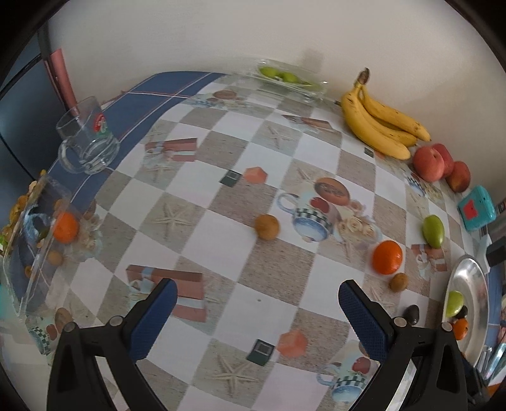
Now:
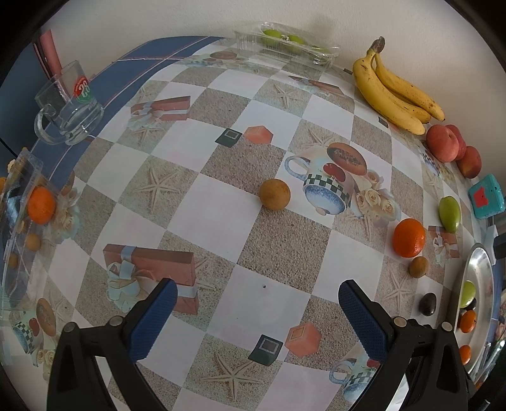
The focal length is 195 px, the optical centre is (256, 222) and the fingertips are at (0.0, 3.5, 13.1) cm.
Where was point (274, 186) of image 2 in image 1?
[265, 220]
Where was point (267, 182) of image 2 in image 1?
[260, 217]
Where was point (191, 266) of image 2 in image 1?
[200, 283]
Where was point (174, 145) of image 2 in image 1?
[185, 184]
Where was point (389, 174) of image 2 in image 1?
[372, 202]
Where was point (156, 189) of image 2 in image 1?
[171, 221]
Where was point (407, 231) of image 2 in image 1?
[385, 252]
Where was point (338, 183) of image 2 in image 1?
[322, 214]
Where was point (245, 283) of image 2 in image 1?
[244, 298]
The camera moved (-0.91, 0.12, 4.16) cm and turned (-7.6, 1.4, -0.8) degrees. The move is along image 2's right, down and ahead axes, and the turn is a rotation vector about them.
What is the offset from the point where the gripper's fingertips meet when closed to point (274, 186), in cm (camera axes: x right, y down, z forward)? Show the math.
Same point in image 1: (265, 220)
Lens distortion: too large to triangulate
Depth by eye ≈ 15.3 cm
Right of the camera = (x - centre x) × depth / focal length = (274 - 256) × 15.3 / 195 = 1.4 cm
Down from the camera = (y - centre y) × depth / focal length = (186 - 222) × 15.3 / 195 = -2.8 cm
From the fingertips = (right, down, depth) - fingertips = (1.4, -2.8, 15.3) - (0.0, 3.5, 13.1) = (1.4, -6.3, 2.2) cm
Between the fingers? no
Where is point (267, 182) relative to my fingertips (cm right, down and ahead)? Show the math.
Same point in image 1: (260, 217)
Lens distortion: small
Corrected for the turn = (260, 217) rotated by (7.6, -1.4, 0.8) degrees = (256, 191)
Disparity in x = 256 - 267 = -11 px
Pixels from centre = 256 - 256 = 0 px
Depth = (focal length × move right - pixels from centre × move ahead) / disparity = (195 × (-0.91) - 0 × 4.16) / (-11) = (-177.45 - 0) / (-11) = -177.45 / (-11) = 16.1 cm
Right of the camera = (x - centre x) × depth / focal length = (267 - 256) × 16.1 / 195 = 0.9 cm
Down from the camera = (y - centre y) × depth / focal length = (182 - 222) × 16.1 / 195 = -3.3 cm
From the fingertips = (right, down, depth) - fingertips = (0.9, -3.3, 16.1) - (0.0, 3.5, 13.1) = (0.9, -6.8, 3.0) cm
Between the fingers? no
